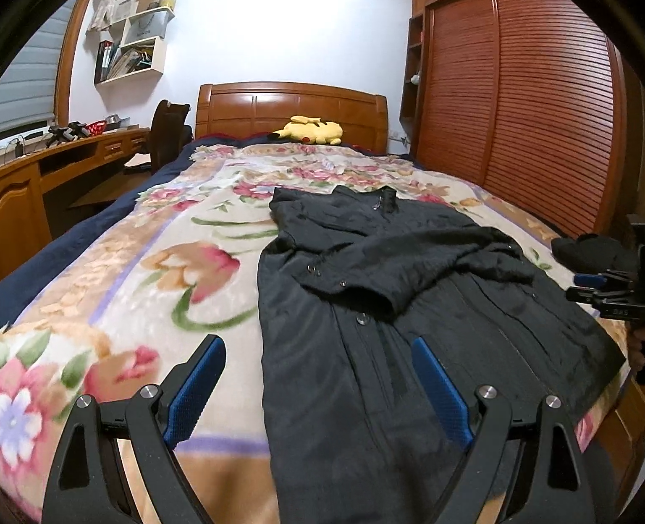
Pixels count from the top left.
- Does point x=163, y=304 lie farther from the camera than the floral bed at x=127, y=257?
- No
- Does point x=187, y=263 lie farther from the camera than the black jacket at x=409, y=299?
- Yes
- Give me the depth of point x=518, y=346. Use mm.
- Roughly 205mm
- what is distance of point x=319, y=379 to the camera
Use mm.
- Roughly 176mm
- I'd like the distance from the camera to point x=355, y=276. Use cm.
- Roughly 29.4cm
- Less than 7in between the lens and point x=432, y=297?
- No
